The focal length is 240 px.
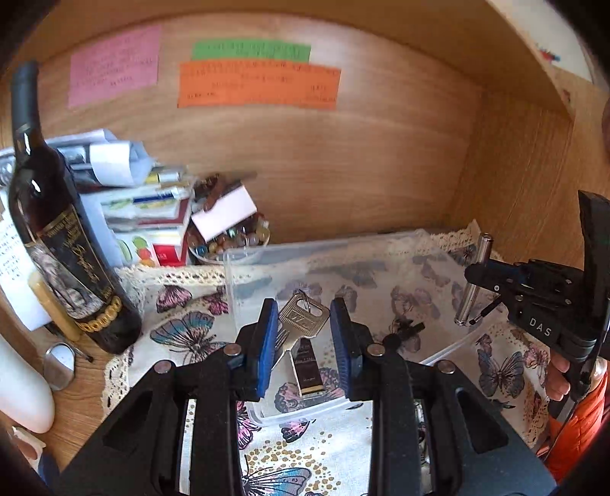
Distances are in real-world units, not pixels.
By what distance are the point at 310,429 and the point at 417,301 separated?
0.215 m

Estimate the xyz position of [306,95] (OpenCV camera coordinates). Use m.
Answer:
(0.002, -0.196, 0.261)

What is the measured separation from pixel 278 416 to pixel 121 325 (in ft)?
0.602

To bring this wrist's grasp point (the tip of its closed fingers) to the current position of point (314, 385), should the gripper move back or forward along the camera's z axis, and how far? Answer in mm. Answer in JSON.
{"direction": "forward", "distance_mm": 48}

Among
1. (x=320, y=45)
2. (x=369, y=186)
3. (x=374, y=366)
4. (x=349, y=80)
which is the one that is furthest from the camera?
(x=369, y=186)

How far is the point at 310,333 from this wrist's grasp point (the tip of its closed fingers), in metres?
0.017

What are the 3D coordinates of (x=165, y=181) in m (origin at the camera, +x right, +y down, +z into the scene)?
(-0.152, -0.070, 0.216)

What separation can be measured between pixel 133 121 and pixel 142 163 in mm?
65

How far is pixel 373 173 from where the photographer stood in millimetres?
365

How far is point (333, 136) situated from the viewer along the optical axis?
30.8 cm

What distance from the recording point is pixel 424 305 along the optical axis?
28.3 centimetres

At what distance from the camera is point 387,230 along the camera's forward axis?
17.86 inches

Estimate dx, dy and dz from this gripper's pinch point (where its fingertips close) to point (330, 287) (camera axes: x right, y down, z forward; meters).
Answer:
(0.032, 0.017, 0.164)

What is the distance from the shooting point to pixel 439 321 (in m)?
0.262

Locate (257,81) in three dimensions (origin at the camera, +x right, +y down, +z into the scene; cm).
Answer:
(-5.8, -20.3, 23.1)

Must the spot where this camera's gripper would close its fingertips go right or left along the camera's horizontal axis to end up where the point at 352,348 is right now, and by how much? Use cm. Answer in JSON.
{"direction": "right", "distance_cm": 1.8}

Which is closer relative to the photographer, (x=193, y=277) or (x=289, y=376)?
(x=289, y=376)

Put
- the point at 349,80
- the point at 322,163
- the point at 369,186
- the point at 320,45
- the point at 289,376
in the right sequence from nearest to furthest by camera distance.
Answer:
1. the point at 289,376
2. the point at 320,45
3. the point at 349,80
4. the point at 322,163
5. the point at 369,186

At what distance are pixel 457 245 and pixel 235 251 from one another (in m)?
0.405

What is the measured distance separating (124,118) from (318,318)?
1.053 feet

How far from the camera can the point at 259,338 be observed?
0.083 metres

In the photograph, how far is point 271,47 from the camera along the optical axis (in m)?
0.205

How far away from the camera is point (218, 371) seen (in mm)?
63

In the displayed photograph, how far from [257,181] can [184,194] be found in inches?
5.30

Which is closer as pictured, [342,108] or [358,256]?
[342,108]

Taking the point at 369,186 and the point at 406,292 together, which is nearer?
the point at 406,292

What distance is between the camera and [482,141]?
333mm
